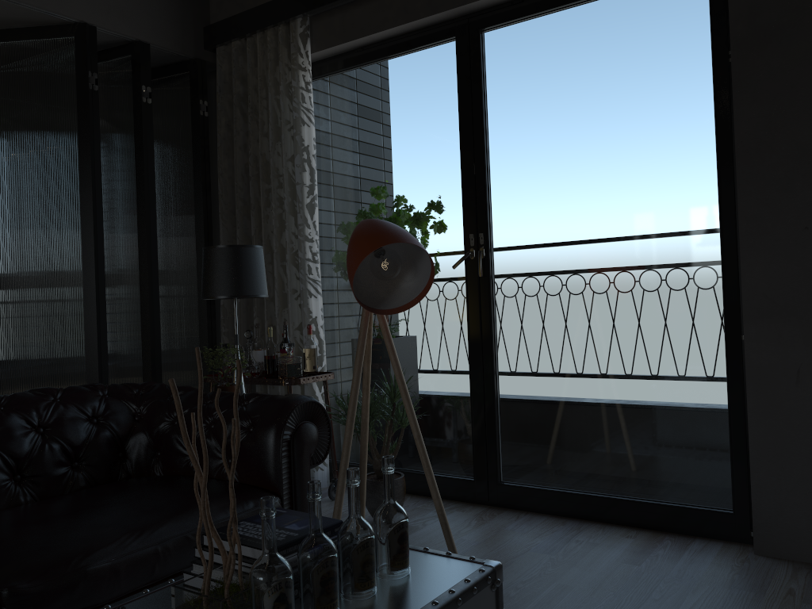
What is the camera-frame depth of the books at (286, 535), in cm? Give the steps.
Edges: (219, 531), (341, 521)
Real size across the line of sight ≈ 30.4 cm
Apparent size = √((341 - 219)² + (531 - 521)²) = 122 px
Focal length ≈ 700 px
Depth = focal length × real size / apparent size = 700 × 30.4 / 122 = 174.4 cm
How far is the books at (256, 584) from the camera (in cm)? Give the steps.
Edges: (173, 586), (339, 586)
Real size across the line of sight ≈ 40.9 cm
Apparent size = 339 - 173 = 166 px
Depth = focal length × real size / apparent size = 700 × 40.9 / 166 = 172.5 cm
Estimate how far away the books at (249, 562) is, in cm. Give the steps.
Edges: (184, 572), (298, 571)
Real size across the line of sight ≈ 28.2 cm
Apparent size = √((298 - 184)² + (572 - 571)²) = 114 px
Depth = focal length × real size / apparent size = 700 × 28.2 / 114 = 173.2 cm
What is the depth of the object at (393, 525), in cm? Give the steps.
Edges: (387, 455), (393, 580)
Real size across the line of sight ≈ 30.4 cm
Apparent size = √((393 - 387)² + (580 - 455)²) = 125 px
Depth = focal length × real size / apparent size = 700 × 30.4 / 125 = 170.2 cm
